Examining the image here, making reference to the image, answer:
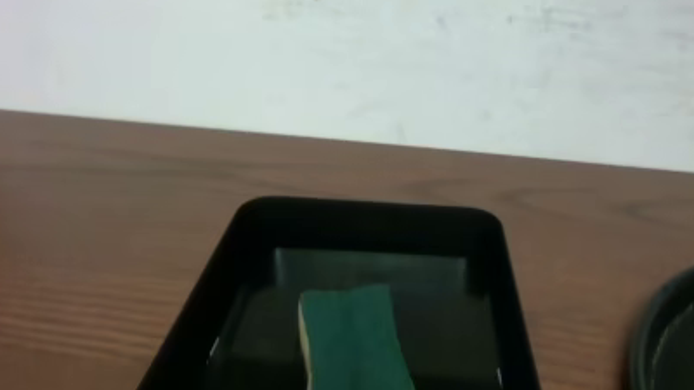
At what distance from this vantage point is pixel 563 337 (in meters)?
0.342

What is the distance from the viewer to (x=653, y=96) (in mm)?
533

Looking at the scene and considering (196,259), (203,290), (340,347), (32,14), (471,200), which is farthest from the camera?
(32,14)

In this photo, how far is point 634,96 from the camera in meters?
0.536

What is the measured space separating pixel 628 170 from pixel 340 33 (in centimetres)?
32.7

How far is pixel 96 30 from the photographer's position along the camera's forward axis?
625 mm

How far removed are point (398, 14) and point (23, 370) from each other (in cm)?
41.5

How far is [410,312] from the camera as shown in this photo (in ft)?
1.195

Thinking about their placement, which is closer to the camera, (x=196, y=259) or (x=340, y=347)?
(x=340, y=347)

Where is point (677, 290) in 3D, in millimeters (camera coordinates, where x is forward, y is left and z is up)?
(349, -223, -64)

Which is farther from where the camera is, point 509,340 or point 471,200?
point 471,200

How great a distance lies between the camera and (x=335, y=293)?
0.341 meters

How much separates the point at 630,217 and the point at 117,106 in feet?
1.790

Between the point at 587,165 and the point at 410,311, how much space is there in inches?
12.37

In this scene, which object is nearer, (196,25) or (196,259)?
(196,259)

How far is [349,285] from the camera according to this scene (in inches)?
15.46

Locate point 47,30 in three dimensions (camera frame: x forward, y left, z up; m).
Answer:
(0.636, 0.301, 0.166)

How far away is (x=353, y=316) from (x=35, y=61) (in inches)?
20.09

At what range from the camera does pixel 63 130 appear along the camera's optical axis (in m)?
0.650

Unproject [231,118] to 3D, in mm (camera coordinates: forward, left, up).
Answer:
(641, 121, 81)

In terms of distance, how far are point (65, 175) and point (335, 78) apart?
0.267 meters

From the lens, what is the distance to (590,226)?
1.519 ft

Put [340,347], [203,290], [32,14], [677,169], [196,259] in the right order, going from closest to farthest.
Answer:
[340,347] → [203,290] → [196,259] → [677,169] → [32,14]
